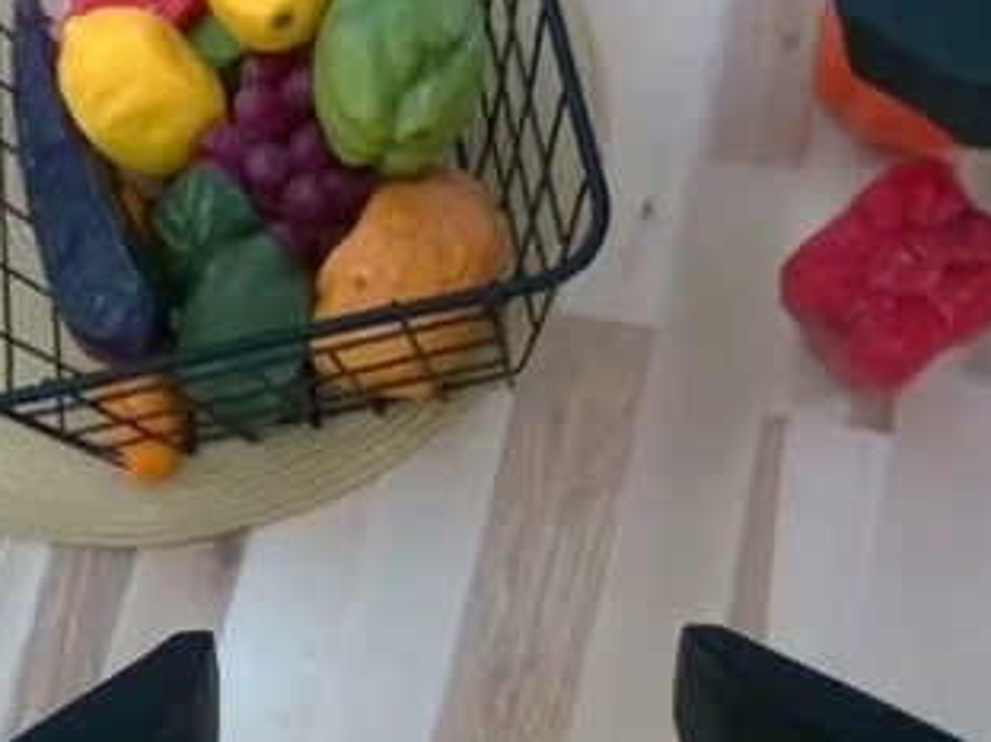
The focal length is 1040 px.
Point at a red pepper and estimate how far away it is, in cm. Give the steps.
Location: (903, 278)
Edge pixels: (842, 213), (959, 343)
Size in the image = sqrt((959 - 842)^2 + (343 - 213)^2) = 175 px
True size ≈ 5.5 cm
Depth = focal length * true size / size in the image = 1040 * 5.5 / 175 = 32.7 cm
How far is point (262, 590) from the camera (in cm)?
39.6
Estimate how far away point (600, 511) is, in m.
0.379
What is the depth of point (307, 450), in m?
0.407
